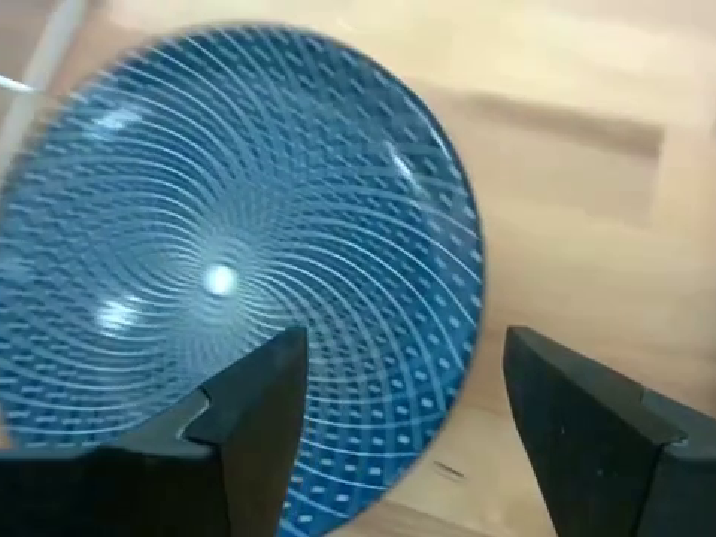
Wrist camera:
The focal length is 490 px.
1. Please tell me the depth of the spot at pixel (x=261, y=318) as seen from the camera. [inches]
About 8.3 in from the camera.
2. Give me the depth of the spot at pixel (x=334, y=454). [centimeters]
That's 19.3 cm.
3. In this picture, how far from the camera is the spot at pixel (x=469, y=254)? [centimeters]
Somewhere near 19.2 cm.
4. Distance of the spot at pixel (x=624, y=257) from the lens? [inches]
Approximately 7.5 in.
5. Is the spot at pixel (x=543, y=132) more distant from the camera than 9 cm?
Yes
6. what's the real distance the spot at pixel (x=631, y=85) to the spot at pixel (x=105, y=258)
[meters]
Approximately 0.240 m.
